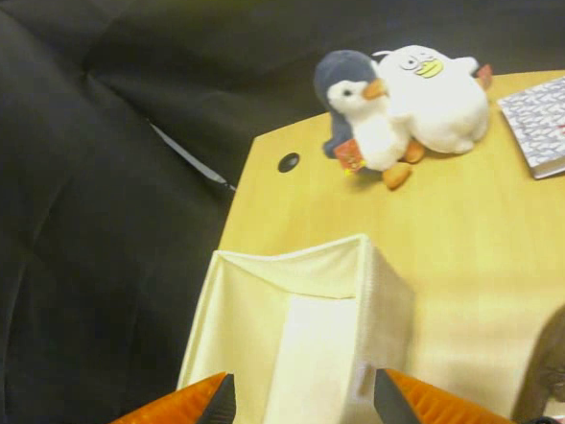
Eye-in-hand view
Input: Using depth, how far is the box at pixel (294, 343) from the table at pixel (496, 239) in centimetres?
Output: 33.6
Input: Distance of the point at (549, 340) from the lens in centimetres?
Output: 22.9
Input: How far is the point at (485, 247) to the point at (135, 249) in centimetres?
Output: 86.0
